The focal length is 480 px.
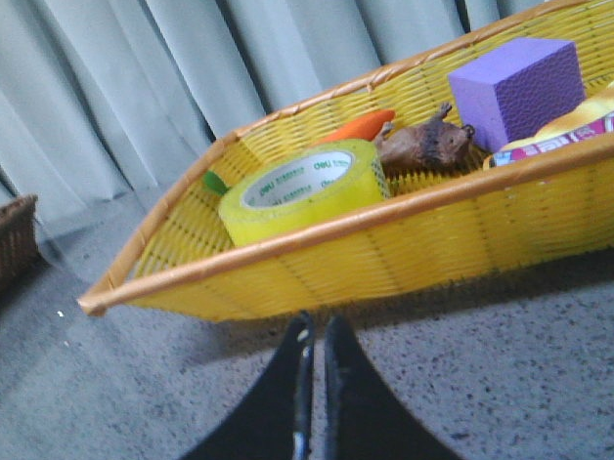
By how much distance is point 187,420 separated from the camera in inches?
9.68

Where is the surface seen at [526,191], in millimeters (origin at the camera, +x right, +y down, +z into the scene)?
(86, -15, 188)

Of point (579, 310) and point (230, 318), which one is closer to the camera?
point (579, 310)

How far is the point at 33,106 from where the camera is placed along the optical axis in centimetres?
66.4

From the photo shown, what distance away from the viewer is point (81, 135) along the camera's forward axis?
2.232 ft

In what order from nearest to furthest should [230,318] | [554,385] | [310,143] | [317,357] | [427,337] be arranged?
[317,357]
[554,385]
[427,337]
[230,318]
[310,143]

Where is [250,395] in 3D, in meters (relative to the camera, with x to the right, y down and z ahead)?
(-0.009, 0.028, 0.081)

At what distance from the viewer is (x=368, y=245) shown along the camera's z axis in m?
0.217

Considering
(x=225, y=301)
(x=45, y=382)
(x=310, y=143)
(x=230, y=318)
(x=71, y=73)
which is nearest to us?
(x=225, y=301)

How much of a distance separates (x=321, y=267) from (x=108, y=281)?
0.417 ft

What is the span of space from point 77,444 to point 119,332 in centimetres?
10.0

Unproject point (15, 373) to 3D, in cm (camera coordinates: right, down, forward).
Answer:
(-21.7, 10.7, 36.4)

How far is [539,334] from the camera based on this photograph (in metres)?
0.203

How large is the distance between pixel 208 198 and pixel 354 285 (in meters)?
0.188

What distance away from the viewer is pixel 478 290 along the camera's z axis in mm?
241

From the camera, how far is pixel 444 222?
0.204m

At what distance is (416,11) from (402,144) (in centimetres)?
26.9

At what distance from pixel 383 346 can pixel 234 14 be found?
49.4 centimetres

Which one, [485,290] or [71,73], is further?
[71,73]

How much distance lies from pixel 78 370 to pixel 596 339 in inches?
12.09

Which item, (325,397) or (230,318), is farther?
(230,318)

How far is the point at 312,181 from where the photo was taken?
0.356m

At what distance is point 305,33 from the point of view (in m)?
0.571
